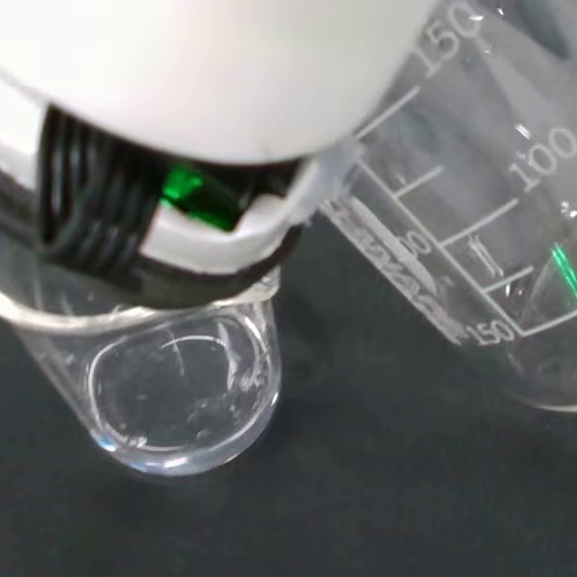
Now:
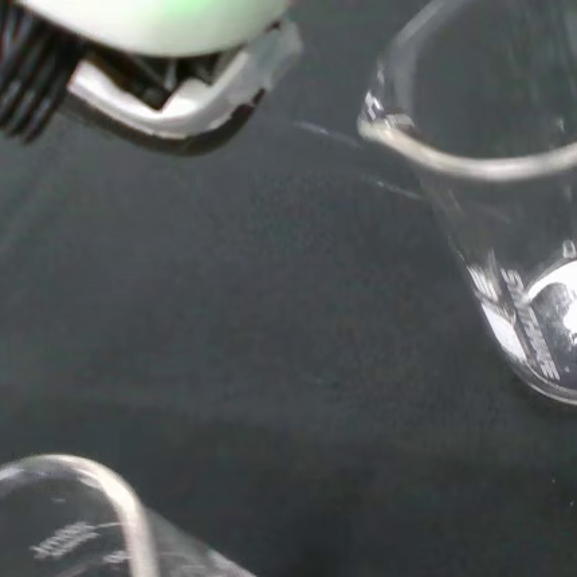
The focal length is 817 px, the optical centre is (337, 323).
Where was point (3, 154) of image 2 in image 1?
out of view
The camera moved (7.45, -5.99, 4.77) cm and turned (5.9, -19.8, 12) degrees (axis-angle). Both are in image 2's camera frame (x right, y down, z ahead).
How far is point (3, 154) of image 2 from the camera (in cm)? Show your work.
In image 1: out of view, so can't triangulate
Depth ≈ 46.6 cm
